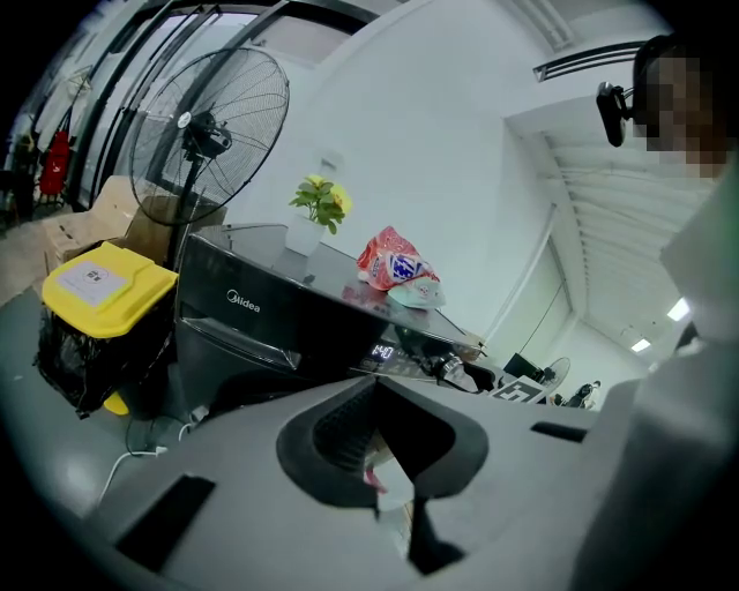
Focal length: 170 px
Tell me how far into the scene point (510, 300) sits, measured from the camera.
Options: 106.1 centimeters | 72.7 centimeters | 154.9 centimeters | 49.8 centimeters
154.9 centimeters
If I drew a straight line from point (361, 211) to point (510, 300), how long would it be?
Options: 172.3 centimeters | 113.5 centimeters
172.3 centimeters
Say the depth of point (401, 239).
Options: 46.9 centimeters | 72.4 centimeters | 111.7 centimeters
46.9 centimeters
How far away does point (460, 311) sit from the point where this was shot?
Options: 87.0 centimeters | 139.9 centimeters
139.9 centimeters
Between point (217, 306) and point (361, 211), which is at greater depth?
Options: point (217, 306) | point (361, 211)
point (361, 211)
Need depth of point (413, 330) from the camera.
Options: 51.9 centimeters | 26.7 centimeters
26.7 centimeters
